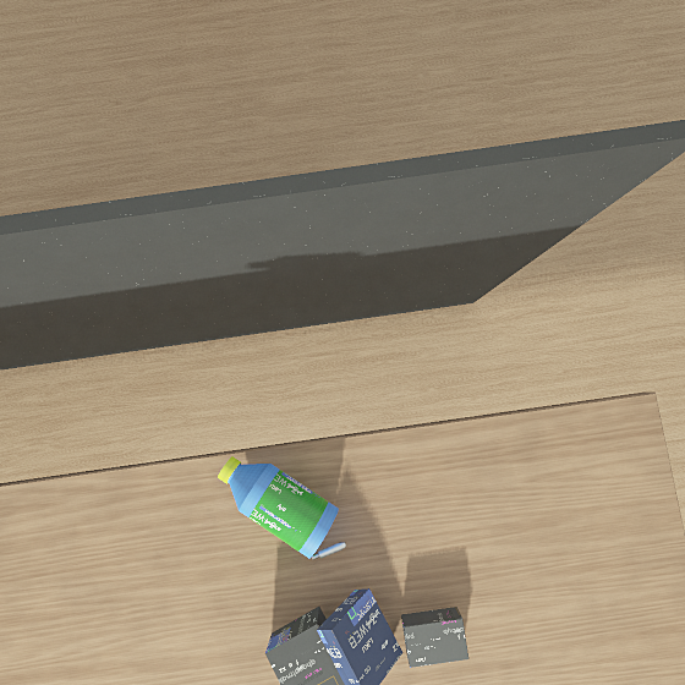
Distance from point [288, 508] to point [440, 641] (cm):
24.1
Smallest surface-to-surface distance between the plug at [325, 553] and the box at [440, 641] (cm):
10.7
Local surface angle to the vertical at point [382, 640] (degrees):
45
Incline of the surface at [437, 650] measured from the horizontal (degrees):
0
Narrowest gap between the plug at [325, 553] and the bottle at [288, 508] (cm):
1.2
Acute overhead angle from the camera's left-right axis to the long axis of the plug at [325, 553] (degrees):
22
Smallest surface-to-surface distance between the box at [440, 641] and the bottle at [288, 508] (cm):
13.7
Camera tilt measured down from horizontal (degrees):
84
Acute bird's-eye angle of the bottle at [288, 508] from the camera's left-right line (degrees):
33
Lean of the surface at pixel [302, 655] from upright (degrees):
90
